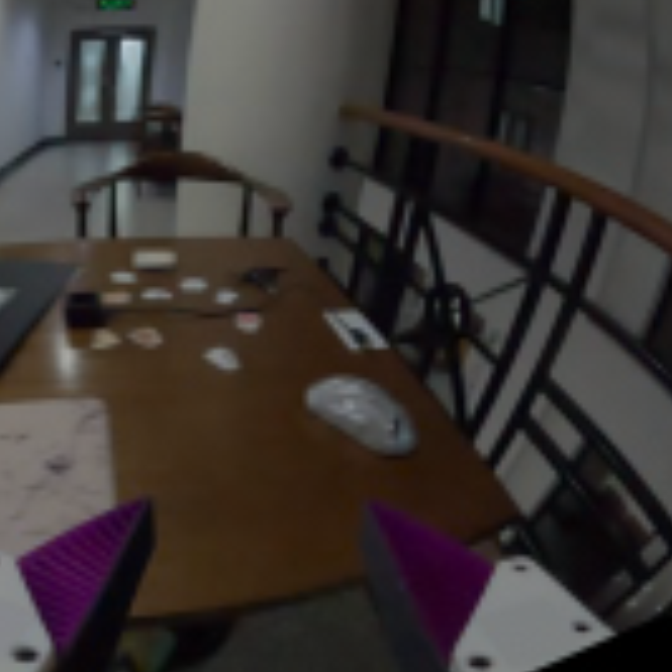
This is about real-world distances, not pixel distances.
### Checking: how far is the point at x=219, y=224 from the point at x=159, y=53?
4.81 m

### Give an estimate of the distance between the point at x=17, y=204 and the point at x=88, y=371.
3.35 m

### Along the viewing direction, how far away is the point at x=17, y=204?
2.64 m

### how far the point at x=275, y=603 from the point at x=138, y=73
6.16 m

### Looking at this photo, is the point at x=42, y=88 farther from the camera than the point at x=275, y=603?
Yes

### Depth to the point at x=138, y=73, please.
4.59 m

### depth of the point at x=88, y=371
0.33 m

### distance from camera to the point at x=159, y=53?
4.52 m

